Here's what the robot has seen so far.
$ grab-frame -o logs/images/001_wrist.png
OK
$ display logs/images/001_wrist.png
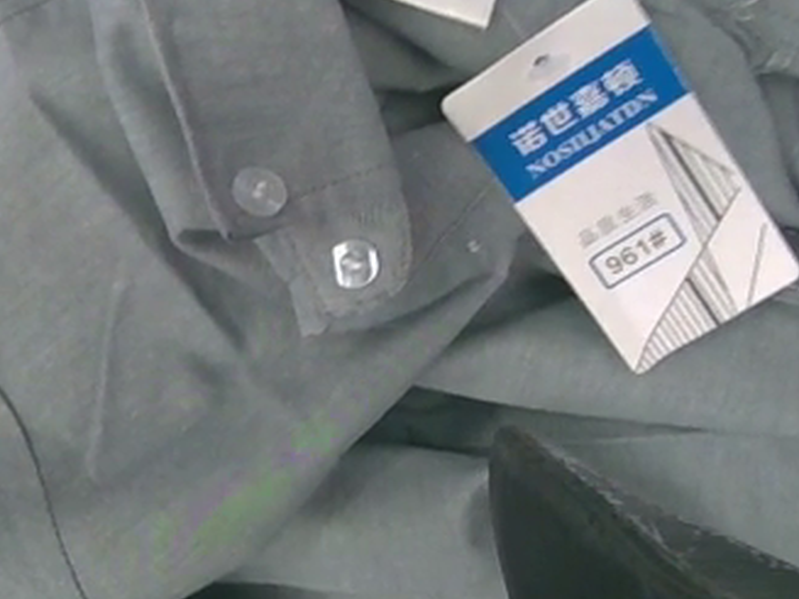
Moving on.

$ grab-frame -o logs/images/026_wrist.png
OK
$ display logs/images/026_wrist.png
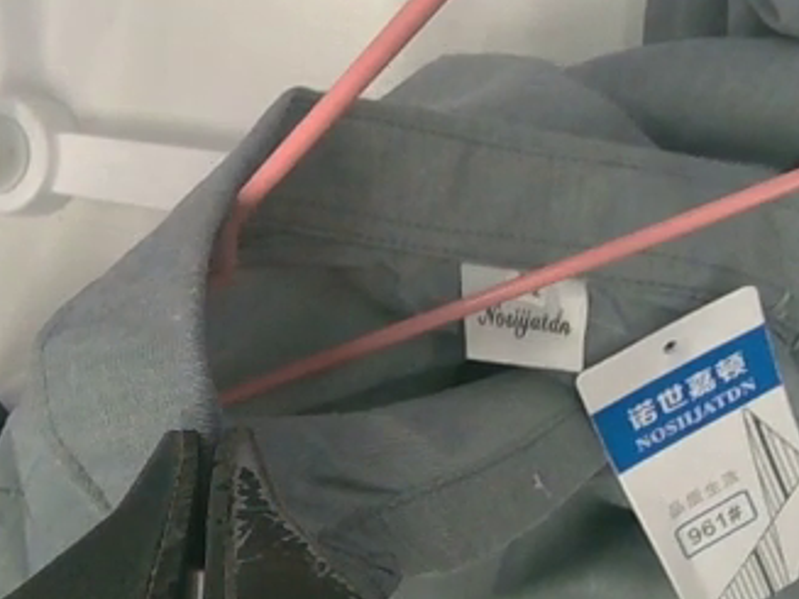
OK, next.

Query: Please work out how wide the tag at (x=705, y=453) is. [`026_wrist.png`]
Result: It's about 1.9 inches across.
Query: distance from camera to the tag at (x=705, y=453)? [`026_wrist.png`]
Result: Approximately 9.7 inches.
